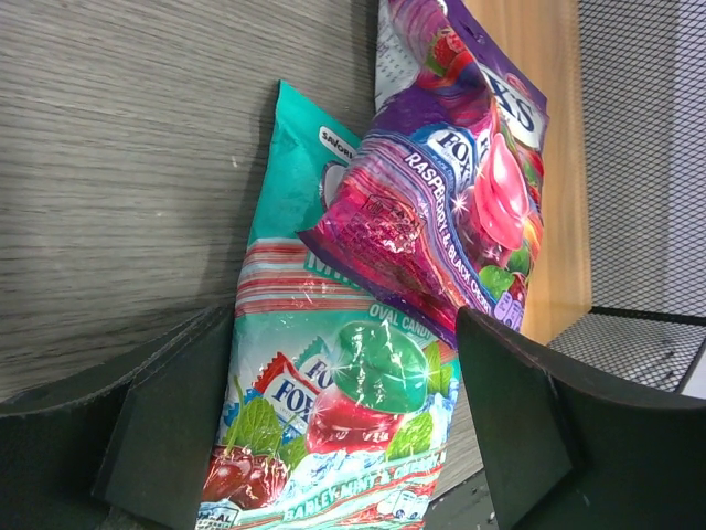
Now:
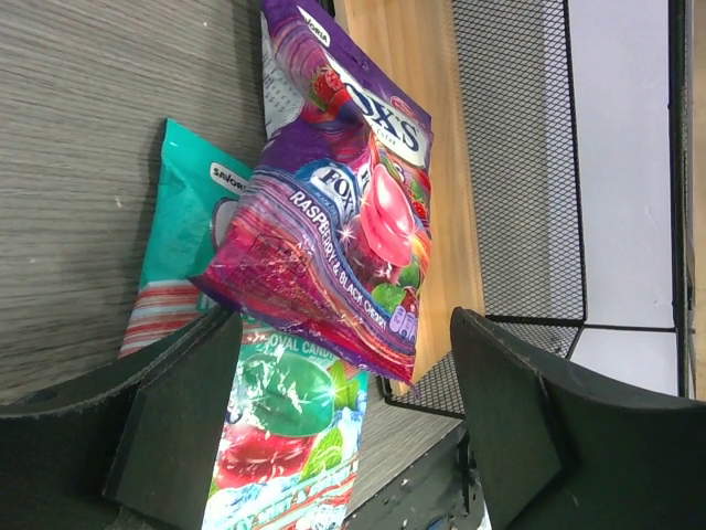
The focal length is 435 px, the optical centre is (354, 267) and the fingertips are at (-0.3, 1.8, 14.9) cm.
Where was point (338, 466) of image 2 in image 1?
[425, 453]
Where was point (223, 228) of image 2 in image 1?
[332, 188]
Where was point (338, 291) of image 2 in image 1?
[446, 265]
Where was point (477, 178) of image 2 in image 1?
[591, 161]
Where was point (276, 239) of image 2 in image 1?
[389, 200]
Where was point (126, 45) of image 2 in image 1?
[247, 7]
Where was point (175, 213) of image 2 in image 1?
[287, 171]
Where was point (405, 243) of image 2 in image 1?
[517, 225]
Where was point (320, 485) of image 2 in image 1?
[405, 469]
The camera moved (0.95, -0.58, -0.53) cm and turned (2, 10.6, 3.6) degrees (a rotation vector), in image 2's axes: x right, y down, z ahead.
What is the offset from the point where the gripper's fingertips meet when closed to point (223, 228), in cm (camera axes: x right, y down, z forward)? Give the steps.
Match in image 1: (332, 188)
Lens distortion: small
Corrected for the turn = (332, 188) rotated by (-2, -10.6, -3.6) degrees = (245, 206)
Shift in x = 245 − 223 = 22 px
Pixels from centre = 245 − 354 = -109 px
Depth = (focal length × move right − pixels from centre × move ahead) / shift = (435 × 0.95 − (-109) × (-0.53)) / 22 = (413.25 − 57.77) / 22 = 355.48 / 22 = 16.2 cm
Right of the camera = (x − centre x) × depth / focal length = (223 − 354) × 16.2 / 435 = -4.9 cm
Down from the camera = (y − centre y) × depth / focal length = (228 − 267) × 16.2 / 435 = -1.5 cm
From the fingertips = (right, down, depth) − fingertips = (-4.9, -1.5, 16.2) − (-0.3, 1.8, 14.9) = (-4.6, -3.3, 1.3) cm
Between the fingers? no
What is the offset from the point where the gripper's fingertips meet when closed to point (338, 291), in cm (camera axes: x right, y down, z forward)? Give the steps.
Match in image 1: (446, 265)
Lens distortion: small
Corrected for the turn = (446, 265) rotated by (-2, -10.6, -3.6) degrees = (364, 277)
Shift in x = 364 − 338 = 26 px
Pixels from centre = 364 − 354 = 10 px
Depth = (focal length × move right − pixels from centre × move ahead) / shift = (435 × 0.95 − 10 × (-0.53)) / 26 = (413.25 − (-5.3)) / 26 = 418.55 / 26 = 16.1 cm
Right of the camera = (x − centre x) × depth / focal length = (338 − 354) × 16.1 / 435 = -0.6 cm
Down from the camera = (y − centre y) × depth / focal length = (291 − 267) × 16.1 / 435 = 0.9 cm
From the fingertips = (right, down, depth) − fingertips = (-0.6, 0.9, 16.1) − (-0.3, 1.8, 14.9) = (-0.3, -0.9, 1.2) cm
Between the fingers? maybe
